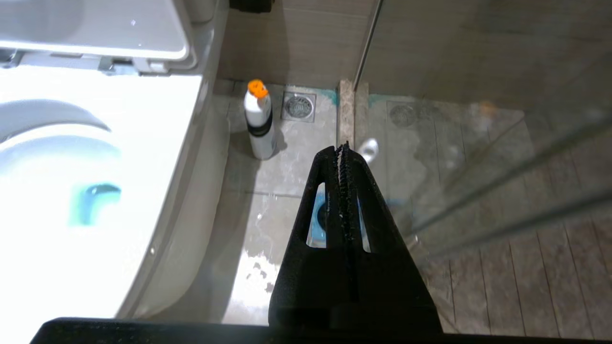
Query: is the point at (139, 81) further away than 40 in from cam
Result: No.
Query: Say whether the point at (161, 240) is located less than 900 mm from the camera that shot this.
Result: Yes.
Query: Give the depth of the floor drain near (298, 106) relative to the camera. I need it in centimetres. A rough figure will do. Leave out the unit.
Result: 94
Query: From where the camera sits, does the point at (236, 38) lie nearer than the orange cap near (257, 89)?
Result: No.
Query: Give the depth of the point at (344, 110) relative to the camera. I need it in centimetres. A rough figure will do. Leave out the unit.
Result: 89
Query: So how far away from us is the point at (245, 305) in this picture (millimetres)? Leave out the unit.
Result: 715
